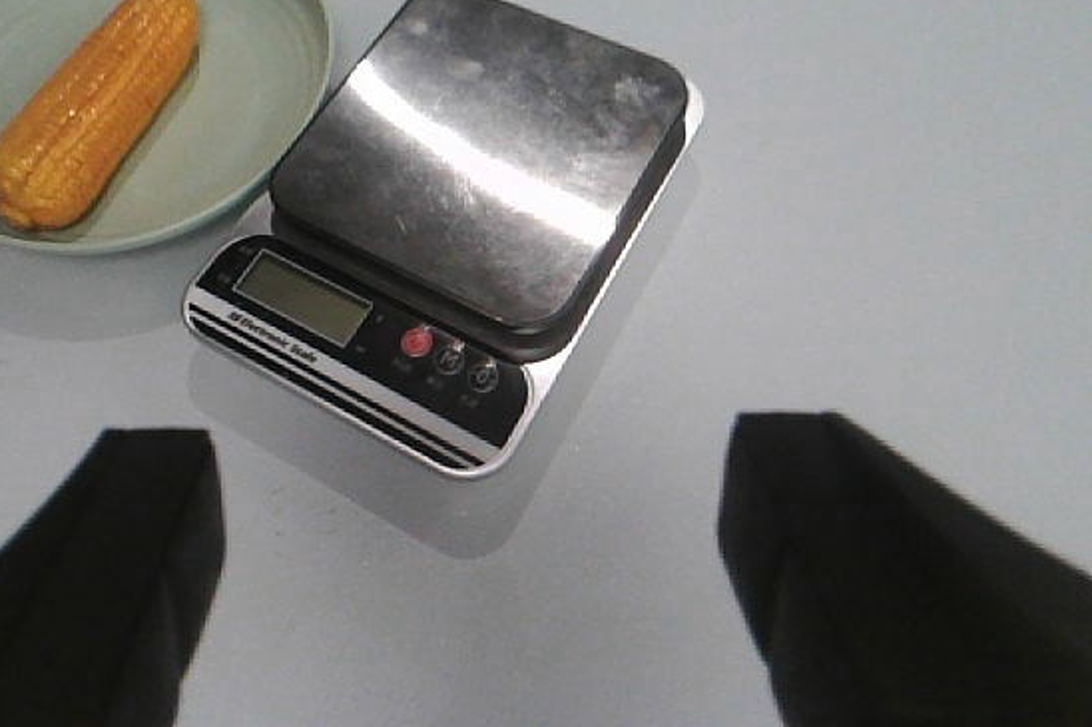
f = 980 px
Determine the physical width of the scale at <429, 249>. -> The true width of the scale at <429, 249> is 14.1 cm.
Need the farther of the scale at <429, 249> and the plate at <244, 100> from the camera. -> In this photo, of the scale at <429, 249> and the plate at <244, 100>, the more distant one is the plate.
